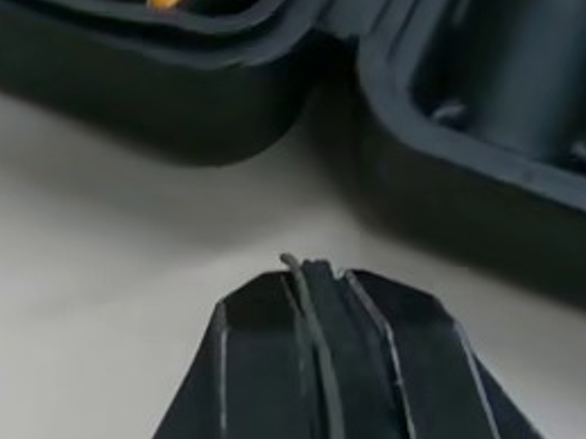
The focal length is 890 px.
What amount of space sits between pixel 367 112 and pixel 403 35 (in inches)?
0.74

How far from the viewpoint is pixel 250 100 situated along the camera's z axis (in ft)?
0.48

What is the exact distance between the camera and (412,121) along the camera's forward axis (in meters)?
0.13

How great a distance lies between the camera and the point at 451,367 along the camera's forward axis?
0.224 ft

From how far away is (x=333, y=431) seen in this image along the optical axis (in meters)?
0.06

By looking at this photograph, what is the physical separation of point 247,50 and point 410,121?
0.03m

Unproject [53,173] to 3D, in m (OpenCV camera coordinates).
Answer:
(-0.041, -0.008, 0.153)

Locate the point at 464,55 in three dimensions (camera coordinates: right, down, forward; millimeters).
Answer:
(29, -27, 154)

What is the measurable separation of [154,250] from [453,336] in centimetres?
8.0

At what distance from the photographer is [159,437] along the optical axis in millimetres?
65

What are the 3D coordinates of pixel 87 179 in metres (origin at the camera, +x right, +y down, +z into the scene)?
(-0.035, -0.007, 0.152)

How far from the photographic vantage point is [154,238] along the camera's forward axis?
0.14 m

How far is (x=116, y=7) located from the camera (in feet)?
0.46

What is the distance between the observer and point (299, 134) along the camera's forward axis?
0.16 meters

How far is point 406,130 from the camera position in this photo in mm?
132

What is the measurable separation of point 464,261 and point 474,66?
0.108 feet
